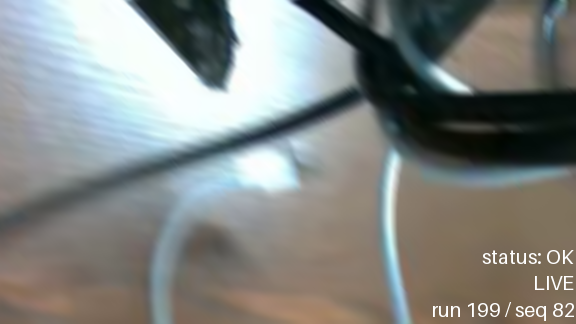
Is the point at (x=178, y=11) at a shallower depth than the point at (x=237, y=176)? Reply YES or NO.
YES
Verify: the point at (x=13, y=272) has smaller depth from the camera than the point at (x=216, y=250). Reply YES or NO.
YES
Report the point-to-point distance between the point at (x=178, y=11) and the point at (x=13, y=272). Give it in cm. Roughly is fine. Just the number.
16
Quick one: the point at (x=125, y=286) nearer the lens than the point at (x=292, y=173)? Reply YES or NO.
YES
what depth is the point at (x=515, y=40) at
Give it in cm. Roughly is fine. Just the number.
34
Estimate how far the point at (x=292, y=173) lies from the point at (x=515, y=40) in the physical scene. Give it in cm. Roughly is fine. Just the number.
20
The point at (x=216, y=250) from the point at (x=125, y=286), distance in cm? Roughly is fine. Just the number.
4
